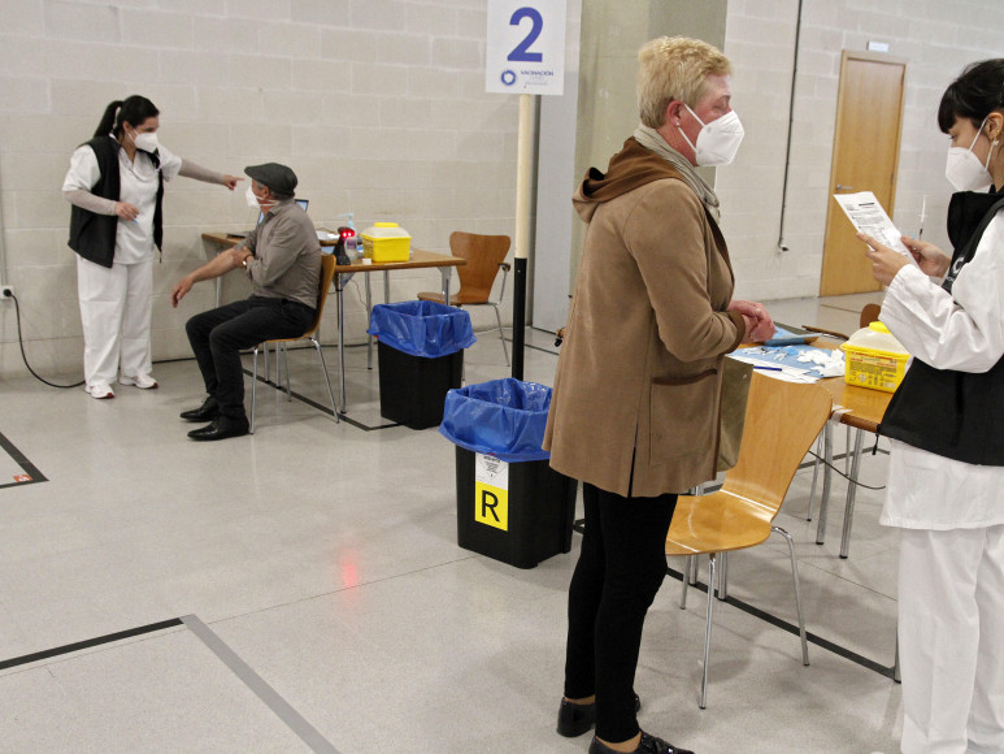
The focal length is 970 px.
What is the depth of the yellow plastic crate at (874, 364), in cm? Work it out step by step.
Opposite edges: (842, 347), (908, 358)
Physical size ≈ 20.5 cm
Apparent size = √((908 − 842)² + (358 − 347)²) = 67 px
Distance = focal length × physical size ÷ apparent size = 970 × 20.5 ÷ 67 = 296.8 cm
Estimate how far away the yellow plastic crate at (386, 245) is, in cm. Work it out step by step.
Opposite edges: (360, 238), (411, 238)
Physical size ≈ 27.9 cm
Apparent size = 411 − 360 = 51 px
Distance = focal length × physical size ÷ apparent size = 970 × 27.9 ÷ 51 = 530.6 cm
